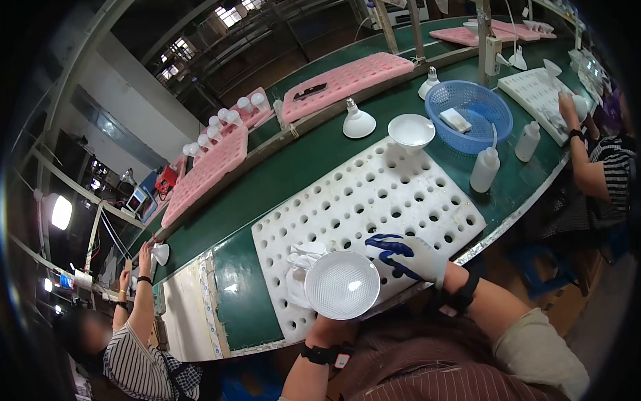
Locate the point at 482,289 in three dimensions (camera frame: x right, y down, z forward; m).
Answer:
(0.266, 0.143, 0.244)

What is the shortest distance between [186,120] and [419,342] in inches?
101.92

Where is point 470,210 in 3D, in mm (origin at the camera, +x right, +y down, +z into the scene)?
(346, 20, 397)

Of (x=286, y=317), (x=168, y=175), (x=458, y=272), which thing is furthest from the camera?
(x=168, y=175)

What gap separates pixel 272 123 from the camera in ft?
3.095

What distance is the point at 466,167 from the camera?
48.2cm

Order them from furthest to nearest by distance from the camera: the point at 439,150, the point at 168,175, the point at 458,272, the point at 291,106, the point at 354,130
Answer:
the point at 168,175 → the point at 291,106 → the point at 354,130 → the point at 439,150 → the point at 458,272

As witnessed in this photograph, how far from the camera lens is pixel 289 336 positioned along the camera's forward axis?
41.8 centimetres

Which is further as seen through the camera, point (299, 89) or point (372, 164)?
point (299, 89)

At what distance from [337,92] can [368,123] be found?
170 mm

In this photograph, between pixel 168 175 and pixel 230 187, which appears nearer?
pixel 230 187

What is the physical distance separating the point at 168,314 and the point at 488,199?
4.184 feet

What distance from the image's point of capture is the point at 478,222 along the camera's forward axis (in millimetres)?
374

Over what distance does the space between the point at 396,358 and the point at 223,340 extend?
1.737 feet

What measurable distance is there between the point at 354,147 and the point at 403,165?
21.0 centimetres

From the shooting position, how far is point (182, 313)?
2.053ft

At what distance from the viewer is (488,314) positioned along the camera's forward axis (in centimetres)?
22.8

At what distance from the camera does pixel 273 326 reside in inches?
19.35

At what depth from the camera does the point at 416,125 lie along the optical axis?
0.495m

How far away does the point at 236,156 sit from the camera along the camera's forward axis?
0.718 m

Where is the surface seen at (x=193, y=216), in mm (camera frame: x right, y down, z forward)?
(-591, 69, 844)

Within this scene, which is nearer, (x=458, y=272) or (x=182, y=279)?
(x=458, y=272)

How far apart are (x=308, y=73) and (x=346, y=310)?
3.868ft
